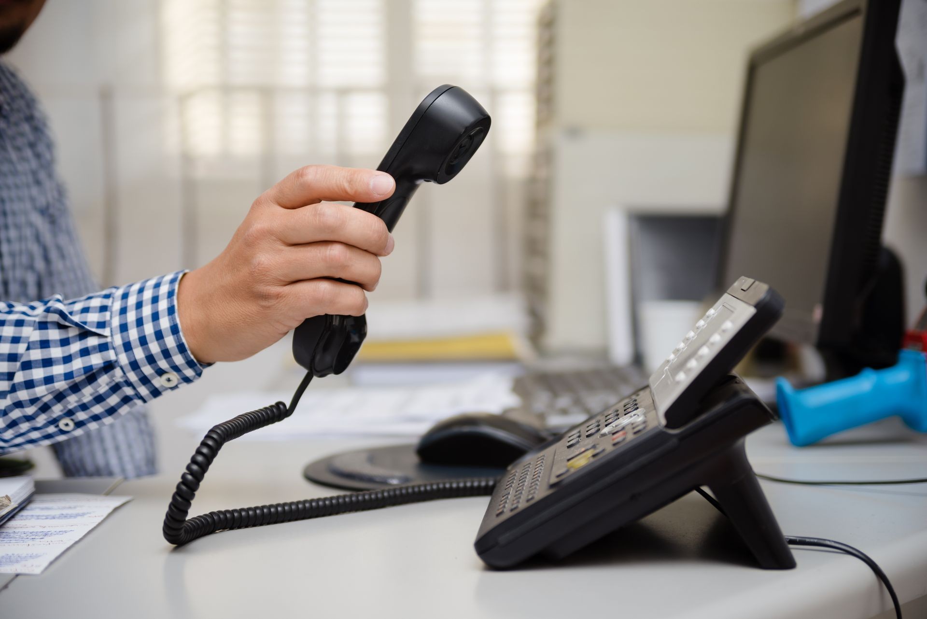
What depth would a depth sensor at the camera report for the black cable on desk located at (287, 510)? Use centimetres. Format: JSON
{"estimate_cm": 64.6}
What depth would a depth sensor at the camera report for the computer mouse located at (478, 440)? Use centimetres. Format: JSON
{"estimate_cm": 74.2}
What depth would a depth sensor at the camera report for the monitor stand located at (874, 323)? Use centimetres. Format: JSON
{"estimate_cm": 99.1}
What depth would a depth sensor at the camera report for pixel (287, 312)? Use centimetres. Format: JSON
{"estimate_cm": 67.0}
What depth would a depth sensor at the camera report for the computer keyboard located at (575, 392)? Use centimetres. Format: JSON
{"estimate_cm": 101.5}
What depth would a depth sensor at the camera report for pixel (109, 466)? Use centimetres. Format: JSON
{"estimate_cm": 106.1}
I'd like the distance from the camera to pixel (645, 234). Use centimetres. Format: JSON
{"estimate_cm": 141.9}
